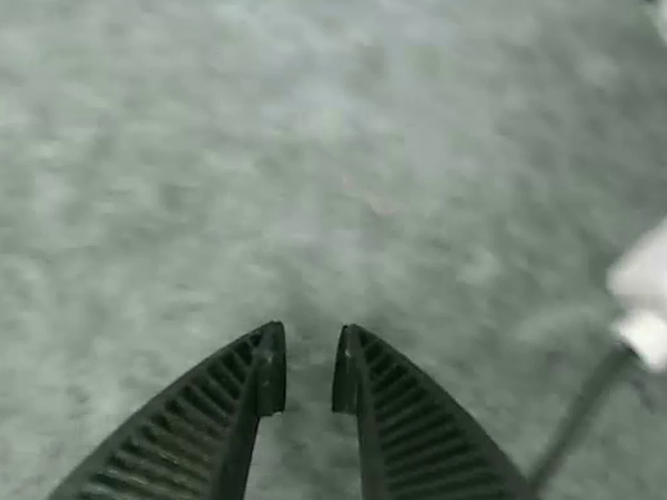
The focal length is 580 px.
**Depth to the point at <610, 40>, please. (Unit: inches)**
5.0 in

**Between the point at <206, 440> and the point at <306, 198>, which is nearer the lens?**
the point at <206, 440>

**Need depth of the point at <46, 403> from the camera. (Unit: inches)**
4.7 in

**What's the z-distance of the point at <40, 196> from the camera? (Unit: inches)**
4.7 in

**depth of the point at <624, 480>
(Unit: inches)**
5.2 in

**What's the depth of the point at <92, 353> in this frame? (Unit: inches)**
4.8 in

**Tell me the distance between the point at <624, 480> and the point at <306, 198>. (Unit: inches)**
3.8 in

